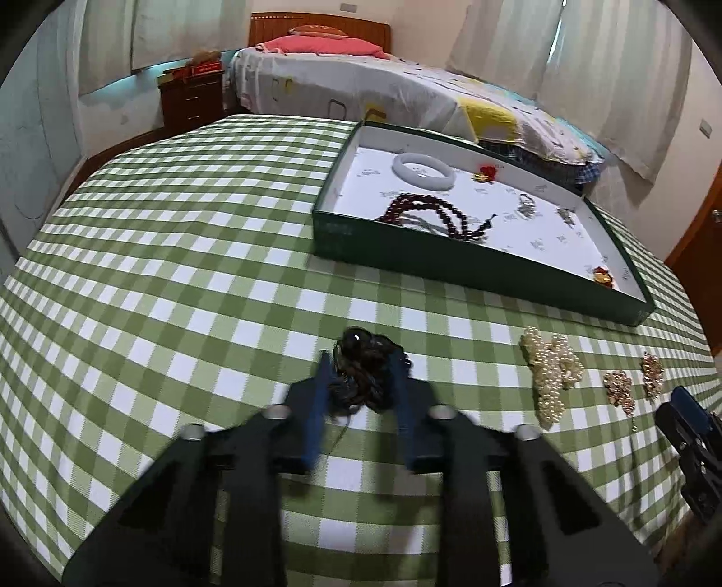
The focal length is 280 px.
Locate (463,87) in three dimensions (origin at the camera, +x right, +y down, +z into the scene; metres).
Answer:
(0.320, -0.643, 0.662)

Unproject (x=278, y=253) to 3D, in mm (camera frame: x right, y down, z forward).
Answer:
(-53, -24, 171)

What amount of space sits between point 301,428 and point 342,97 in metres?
0.82

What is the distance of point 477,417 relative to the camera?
12.0 centimetres

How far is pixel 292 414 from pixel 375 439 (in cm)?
5.0

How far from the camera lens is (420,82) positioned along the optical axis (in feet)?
1.50

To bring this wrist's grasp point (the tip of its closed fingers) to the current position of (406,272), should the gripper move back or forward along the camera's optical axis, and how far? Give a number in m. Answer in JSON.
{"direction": "forward", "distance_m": 0.044}

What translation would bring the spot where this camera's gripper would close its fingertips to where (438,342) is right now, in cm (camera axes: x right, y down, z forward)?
(4.2, -0.7, 1.6)

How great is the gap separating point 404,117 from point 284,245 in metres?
0.51

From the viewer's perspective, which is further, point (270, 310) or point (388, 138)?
point (388, 138)

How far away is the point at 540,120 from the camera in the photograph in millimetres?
831

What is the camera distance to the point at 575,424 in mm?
118

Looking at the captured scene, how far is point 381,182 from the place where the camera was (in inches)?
9.74

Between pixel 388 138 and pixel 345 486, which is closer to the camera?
pixel 345 486

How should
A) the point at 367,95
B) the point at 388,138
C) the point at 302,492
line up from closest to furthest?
the point at 302,492
the point at 388,138
the point at 367,95

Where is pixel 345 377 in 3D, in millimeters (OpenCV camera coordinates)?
(-7, 38, 119)

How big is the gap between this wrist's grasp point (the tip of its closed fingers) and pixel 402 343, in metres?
0.03

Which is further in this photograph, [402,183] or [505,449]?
[402,183]

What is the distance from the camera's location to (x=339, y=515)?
85 mm

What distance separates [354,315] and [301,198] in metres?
0.12

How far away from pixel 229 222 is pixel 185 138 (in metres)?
0.25

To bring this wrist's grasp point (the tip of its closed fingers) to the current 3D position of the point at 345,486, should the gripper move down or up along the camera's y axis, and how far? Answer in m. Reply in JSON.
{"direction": "down", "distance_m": 0.045}

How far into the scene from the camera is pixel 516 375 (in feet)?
0.45

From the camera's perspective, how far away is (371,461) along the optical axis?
0.10m

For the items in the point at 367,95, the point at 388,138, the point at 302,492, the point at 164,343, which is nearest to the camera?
the point at 302,492

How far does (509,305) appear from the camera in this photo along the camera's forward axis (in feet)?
0.56

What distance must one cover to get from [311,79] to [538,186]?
828 mm
